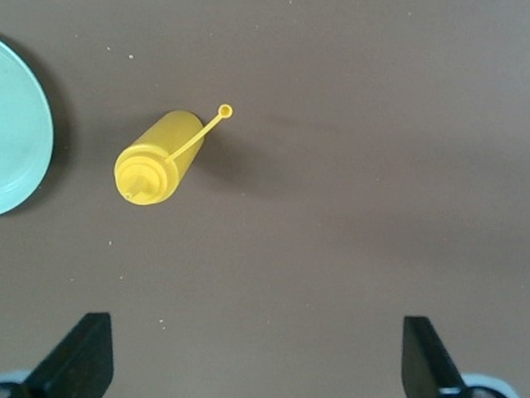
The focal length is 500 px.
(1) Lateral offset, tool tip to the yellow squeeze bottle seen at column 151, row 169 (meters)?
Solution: Left 0.091 m
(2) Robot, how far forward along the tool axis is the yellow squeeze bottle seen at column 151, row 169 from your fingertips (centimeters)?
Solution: 19.7 cm
